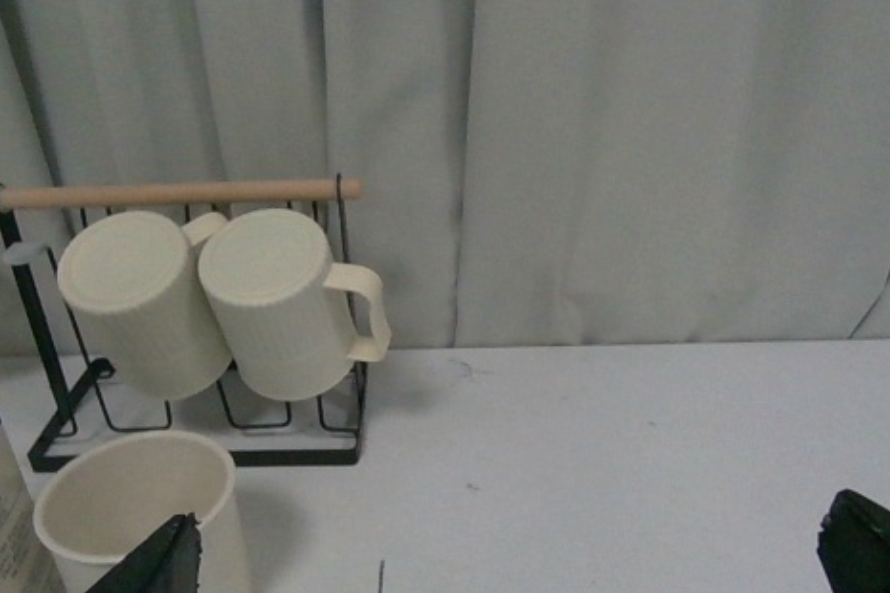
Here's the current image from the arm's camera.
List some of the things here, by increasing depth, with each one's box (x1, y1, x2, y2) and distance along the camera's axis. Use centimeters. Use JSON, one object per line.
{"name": "white mug", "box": [197, 209, 390, 402], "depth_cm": 41.6}
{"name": "white mug", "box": [57, 210, 232, 400], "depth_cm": 41.8}

